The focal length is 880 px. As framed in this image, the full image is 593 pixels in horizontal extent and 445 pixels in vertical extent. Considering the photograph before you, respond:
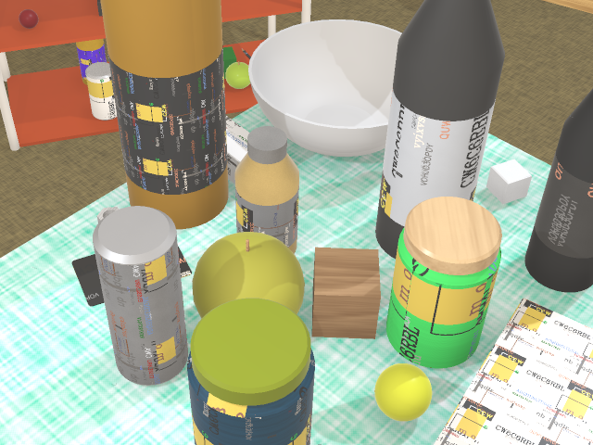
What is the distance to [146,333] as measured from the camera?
59.1 cm

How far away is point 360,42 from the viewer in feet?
2.893

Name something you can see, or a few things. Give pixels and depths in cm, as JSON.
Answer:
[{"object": "block", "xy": [509, 181], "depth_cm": 76.9}, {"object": "jar", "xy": [443, 281], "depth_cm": 58.4}]

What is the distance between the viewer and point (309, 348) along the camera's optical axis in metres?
0.478

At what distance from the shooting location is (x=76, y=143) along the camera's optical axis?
2000 millimetres

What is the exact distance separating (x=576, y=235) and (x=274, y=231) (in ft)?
0.761

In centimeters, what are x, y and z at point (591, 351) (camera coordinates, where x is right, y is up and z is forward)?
(21.3, -9.3, 63.4)

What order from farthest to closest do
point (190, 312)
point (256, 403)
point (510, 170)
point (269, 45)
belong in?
point (269, 45) > point (510, 170) > point (190, 312) > point (256, 403)

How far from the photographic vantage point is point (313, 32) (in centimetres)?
87.6

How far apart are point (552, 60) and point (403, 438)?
1.873m

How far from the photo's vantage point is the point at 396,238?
0.719m

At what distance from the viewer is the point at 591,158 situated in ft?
2.034

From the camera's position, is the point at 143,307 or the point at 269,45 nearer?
the point at 143,307

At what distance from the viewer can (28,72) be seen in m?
2.196

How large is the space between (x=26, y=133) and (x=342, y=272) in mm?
1521

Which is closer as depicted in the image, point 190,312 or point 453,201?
point 453,201

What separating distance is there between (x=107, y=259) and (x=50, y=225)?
1.316 metres

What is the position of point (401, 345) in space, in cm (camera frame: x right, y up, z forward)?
(7.7, -9.0, 64.7)
